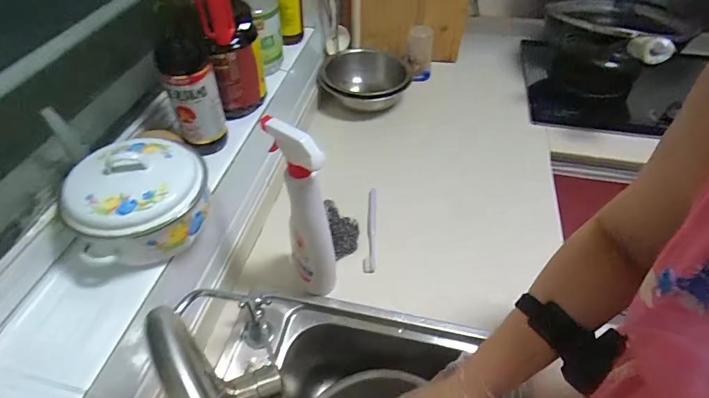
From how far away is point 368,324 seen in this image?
615 mm

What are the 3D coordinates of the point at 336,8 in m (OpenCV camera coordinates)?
(-0.045, -0.469, 0.973)

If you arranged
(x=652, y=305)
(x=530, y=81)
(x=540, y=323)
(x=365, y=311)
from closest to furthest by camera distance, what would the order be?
(x=652, y=305) → (x=540, y=323) → (x=365, y=311) → (x=530, y=81)

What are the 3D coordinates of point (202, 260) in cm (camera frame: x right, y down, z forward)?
(-24.5, 9.9, 63.7)

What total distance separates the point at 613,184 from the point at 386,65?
2.053ft

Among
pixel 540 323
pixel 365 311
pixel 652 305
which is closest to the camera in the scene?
pixel 652 305

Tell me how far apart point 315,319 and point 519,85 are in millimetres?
963

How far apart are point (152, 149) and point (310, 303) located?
32.2cm

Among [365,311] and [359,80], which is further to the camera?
[359,80]

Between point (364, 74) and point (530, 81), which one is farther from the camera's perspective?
point (530, 81)

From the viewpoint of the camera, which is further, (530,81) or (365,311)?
(530,81)

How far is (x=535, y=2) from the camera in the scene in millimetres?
1167

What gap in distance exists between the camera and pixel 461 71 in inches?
46.54

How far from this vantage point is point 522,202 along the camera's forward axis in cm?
105.9

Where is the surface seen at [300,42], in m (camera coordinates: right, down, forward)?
(-0.124, -0.359, 0.908)

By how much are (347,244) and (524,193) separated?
60.7 centimetres

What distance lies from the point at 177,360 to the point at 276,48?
0.66m

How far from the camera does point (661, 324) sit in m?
0.28

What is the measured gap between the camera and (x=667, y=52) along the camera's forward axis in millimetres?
707

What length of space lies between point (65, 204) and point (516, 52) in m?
1.20

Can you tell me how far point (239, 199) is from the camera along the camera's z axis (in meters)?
0.72

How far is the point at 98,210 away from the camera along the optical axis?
416mm

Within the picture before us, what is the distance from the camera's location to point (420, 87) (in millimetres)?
1102
